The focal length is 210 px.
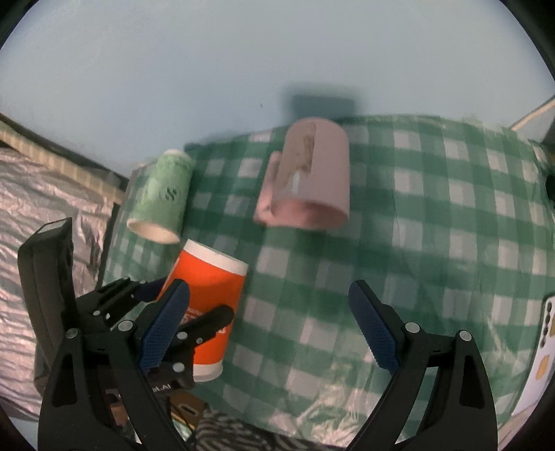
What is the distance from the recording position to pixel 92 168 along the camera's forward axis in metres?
0.453

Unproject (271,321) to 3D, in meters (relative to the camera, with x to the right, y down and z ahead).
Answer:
(0.001, 0.103, 0.213)

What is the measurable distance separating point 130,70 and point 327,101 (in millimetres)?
267

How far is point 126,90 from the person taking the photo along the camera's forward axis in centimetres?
21.9

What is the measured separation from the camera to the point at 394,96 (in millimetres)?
188

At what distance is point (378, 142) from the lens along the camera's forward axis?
0.218 m

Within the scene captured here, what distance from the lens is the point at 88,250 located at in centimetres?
47.8

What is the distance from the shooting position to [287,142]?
198 mm

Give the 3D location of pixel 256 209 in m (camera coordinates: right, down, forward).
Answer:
(-0.014, -0.018, 0.241)

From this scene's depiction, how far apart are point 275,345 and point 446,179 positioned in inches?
10.25

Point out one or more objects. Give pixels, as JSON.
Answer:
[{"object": "phone", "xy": [541, 350]}]

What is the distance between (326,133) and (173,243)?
0.864ft

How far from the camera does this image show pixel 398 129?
211mm

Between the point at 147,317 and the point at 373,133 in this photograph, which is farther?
the point at 373,133

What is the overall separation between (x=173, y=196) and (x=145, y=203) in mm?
41

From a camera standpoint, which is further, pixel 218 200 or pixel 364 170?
pixel 218 200

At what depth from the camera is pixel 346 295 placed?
0.190 meters
